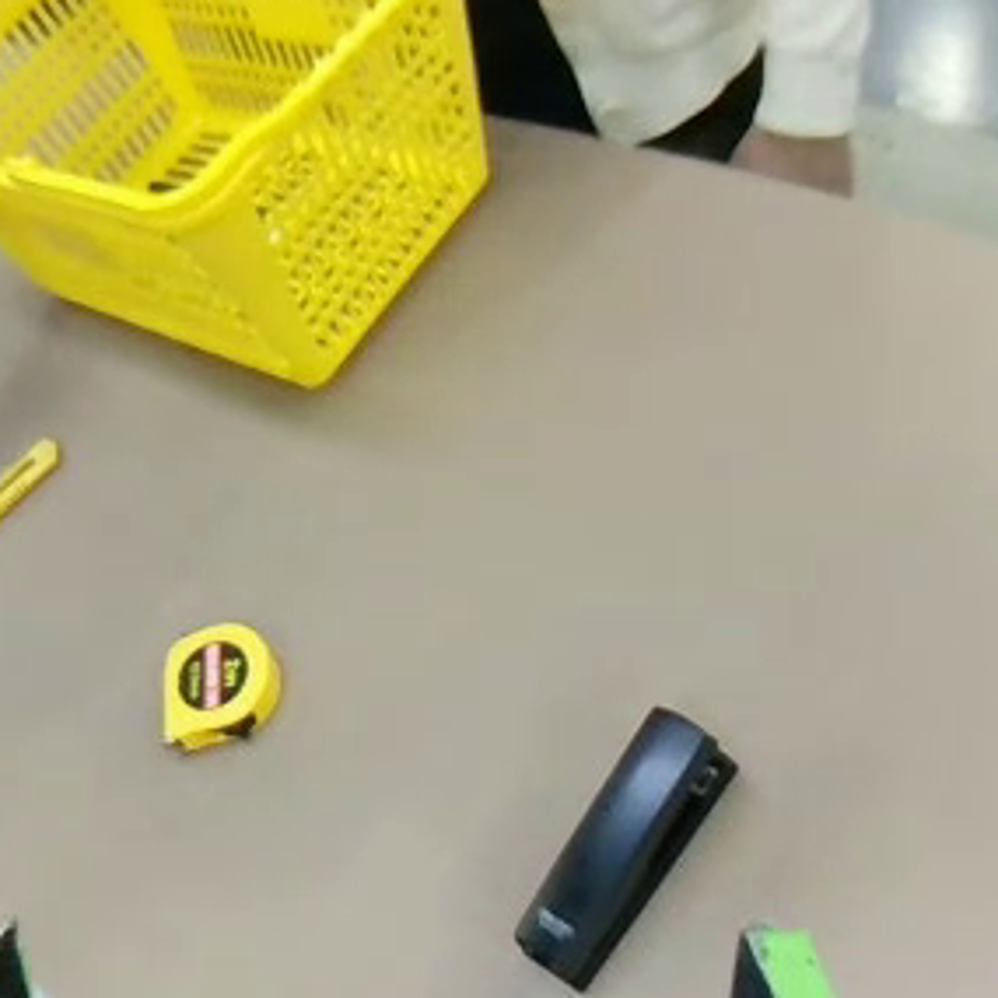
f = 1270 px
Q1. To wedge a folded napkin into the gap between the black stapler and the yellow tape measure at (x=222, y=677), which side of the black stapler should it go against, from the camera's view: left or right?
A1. left

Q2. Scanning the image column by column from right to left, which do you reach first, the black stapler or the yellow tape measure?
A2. the black stapler

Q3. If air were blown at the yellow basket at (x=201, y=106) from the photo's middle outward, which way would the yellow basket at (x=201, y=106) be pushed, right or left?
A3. left

